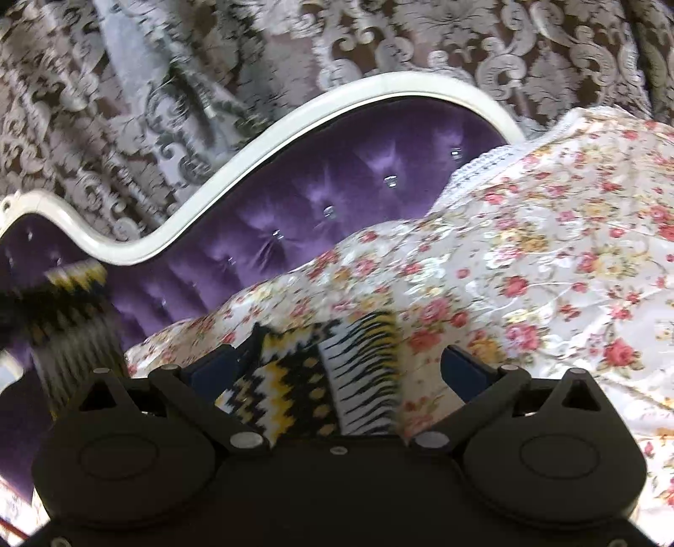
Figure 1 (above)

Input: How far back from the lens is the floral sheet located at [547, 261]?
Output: 21.1 centimetres
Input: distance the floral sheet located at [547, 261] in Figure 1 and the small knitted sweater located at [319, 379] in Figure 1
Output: 20.0 centimetres
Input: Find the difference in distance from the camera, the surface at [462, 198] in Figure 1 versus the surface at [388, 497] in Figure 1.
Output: 31.6 centimetres
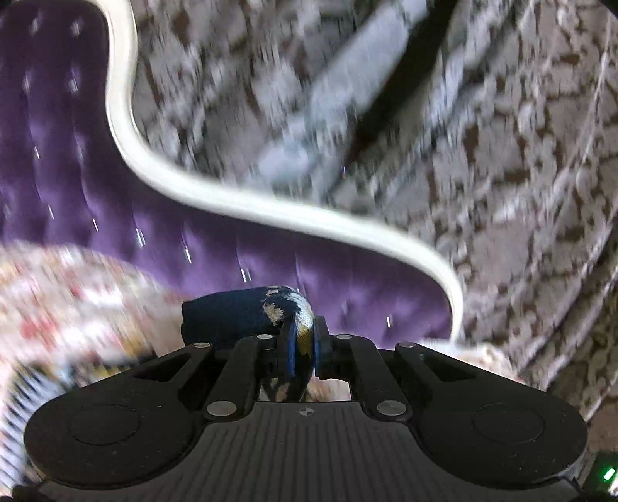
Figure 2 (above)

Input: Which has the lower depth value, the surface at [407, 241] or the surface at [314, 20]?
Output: the surface at [314, 20]
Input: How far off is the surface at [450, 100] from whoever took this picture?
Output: 35.2 centimetres
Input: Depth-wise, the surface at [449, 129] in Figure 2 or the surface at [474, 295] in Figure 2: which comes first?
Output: the surface at [449, 129] in Figure 2
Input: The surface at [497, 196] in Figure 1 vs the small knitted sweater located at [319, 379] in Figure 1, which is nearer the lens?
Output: the small knitted sweater located at [319, 379] in Figure 1
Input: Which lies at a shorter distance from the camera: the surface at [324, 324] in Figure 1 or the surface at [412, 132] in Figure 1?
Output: the surface at [324, 324] in Figure 1
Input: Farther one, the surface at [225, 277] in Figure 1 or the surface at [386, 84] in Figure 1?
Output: the surface at [225, 277] in Figure 1
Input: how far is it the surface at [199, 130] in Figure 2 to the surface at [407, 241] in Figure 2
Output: 39.8 centimetres
